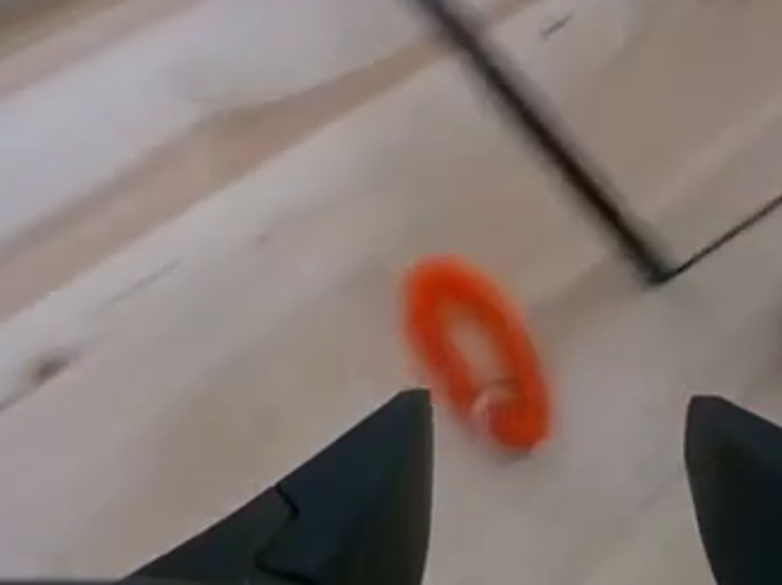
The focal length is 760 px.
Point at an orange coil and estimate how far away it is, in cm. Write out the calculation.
Location: (452, 292)
Edges: (423, 264), (537, 442)
Size in pixels = sqrt((537 - 423)^2 + (442 - 264)^2) = 211 px
Physical size: about 6.4 cm
Distance = focal length * physical size / size in pixels = 760 * 6.4 / 211 = 23.1 cm
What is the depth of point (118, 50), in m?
0.234
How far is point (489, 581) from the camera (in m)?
0.218
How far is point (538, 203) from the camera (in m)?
0.257
